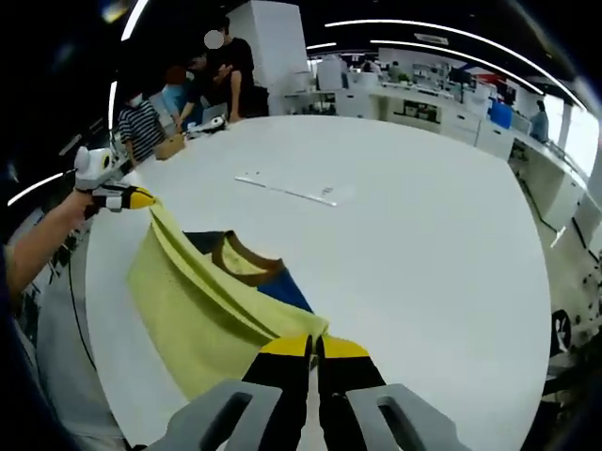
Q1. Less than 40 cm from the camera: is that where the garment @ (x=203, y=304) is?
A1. yes

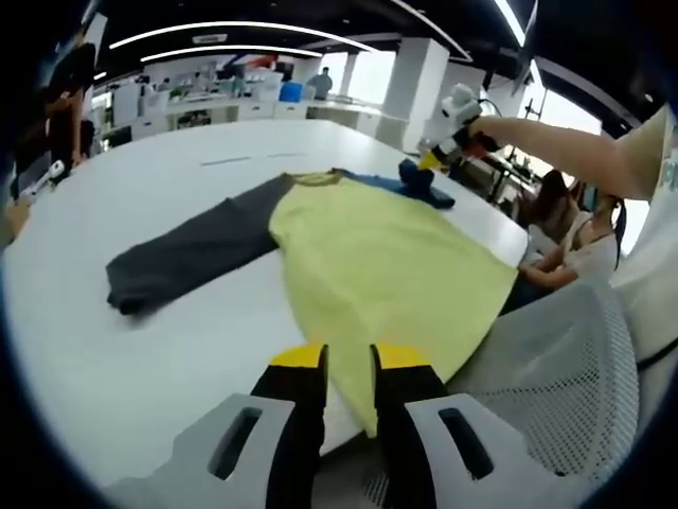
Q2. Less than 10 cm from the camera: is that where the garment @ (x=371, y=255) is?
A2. no

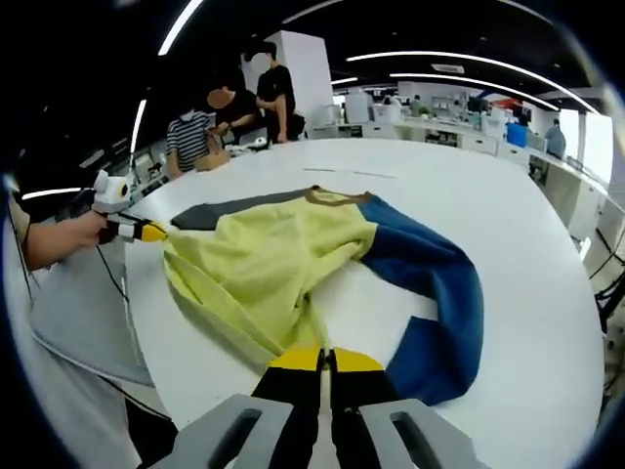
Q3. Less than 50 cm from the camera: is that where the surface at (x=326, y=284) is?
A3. yes

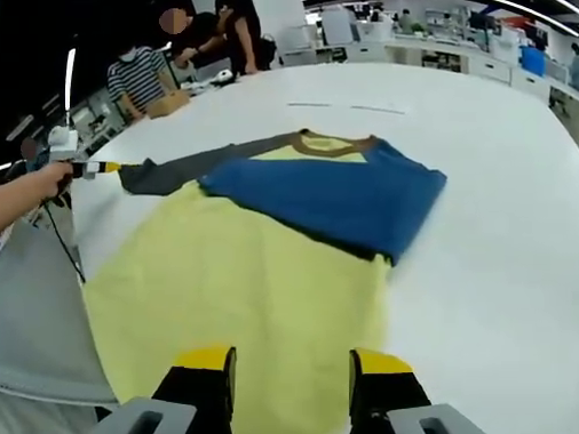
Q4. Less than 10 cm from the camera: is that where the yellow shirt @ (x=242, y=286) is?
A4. no

